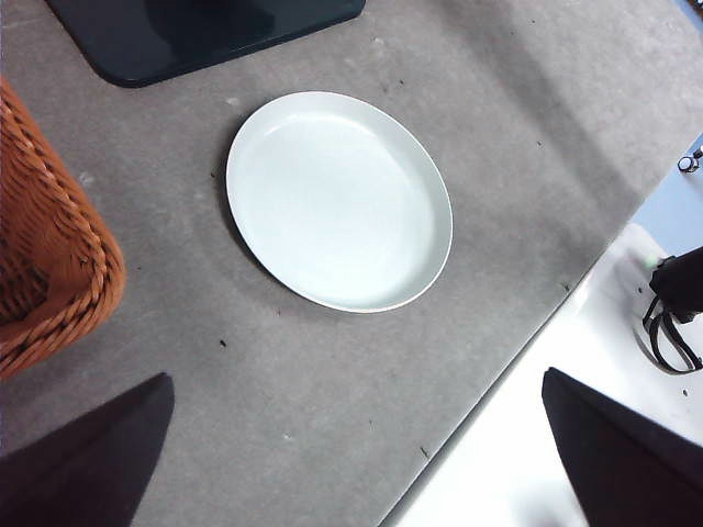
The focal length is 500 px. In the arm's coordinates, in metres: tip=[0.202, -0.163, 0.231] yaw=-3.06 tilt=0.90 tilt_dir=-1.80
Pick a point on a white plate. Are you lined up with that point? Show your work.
White plate: pixel (337, 197)
Going straight down, the gripper lands at: (234, 468)
Error right in the image ≈ 0.055 m
Error up in the image ≈ 0.200 m
Image right, in the arm's axes = (cos(yaw), sin(yaw)) = (cos(-3.06), sin(-3.06)) = (-0.997, -0.082)
Image up, in the arm's axes = (-sin(yaw), cos(yaw)) = (0.082, -0.997)
Move = error right × image right + error up × image up = 0.055 × (-0.997, -0.082) + 0.200 × (0.082, -0.997) = (-0.038, -0.204) m
Goal = tip + move = (0.202, -0.163) + (-0.038, -0.204) = (0.164, -0.367) m
Distance to move = √((-0.038)² + (-0.204)²) = 0.208 m
Lined up (within 0.02 m)? 0.208 ≥ 0.02, so no
